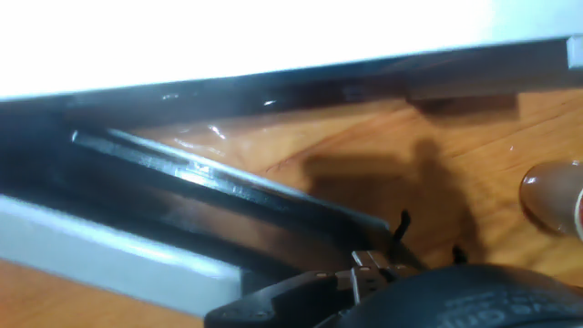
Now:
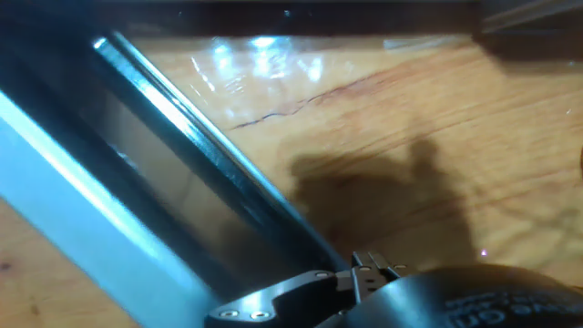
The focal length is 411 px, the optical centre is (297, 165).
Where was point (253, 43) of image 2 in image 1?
[212, 125]
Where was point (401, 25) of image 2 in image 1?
[342, 96]
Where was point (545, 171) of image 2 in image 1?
[489, 209]
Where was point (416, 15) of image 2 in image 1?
[355, 86]
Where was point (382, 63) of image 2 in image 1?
[329, 130]
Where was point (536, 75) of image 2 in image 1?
[469, 125]
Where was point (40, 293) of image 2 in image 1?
out of view
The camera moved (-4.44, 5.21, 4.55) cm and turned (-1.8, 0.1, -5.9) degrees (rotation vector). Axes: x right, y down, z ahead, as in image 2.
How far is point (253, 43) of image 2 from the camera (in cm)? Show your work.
Same point in image 1: (212, 125)
Lens distortion: small
Corrected for the turn = (212, 125) rotated by (1.8, -0.1, 5.9) degrees = (216, 103)
Disparity in y = 103 - 43 = 60 px
Pixels from centre = 103 - 165 = -62 px
Depth = (focal length * move down - pixels from centre * move ahead) / disparity = (411 * 5.21 - (-62) * 4.55) / 60 = (2141.31 - (-282.1)) / 60 = 2423.41 / 60 = 40.4 cm
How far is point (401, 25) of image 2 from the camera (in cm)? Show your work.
Same point in image 1: (342, 96)
Lens distortion: small
Corrected for the turn = (342, 96) rotated by (1.8, -0.1, 5.9) degrees = (349, 88)
Disparity in y = 88 - 25 = 63 px
Pixels from centre = 88 - 165 = -77 px
Depth = (focal length * move down - pixels from centre * move ahead) / disparity = (411 * 5.21 - (-77) * 4.55) / 63 = (2141.31 - (-350.35)) / 63 = 2491.66 / 63 = 39.6 cm
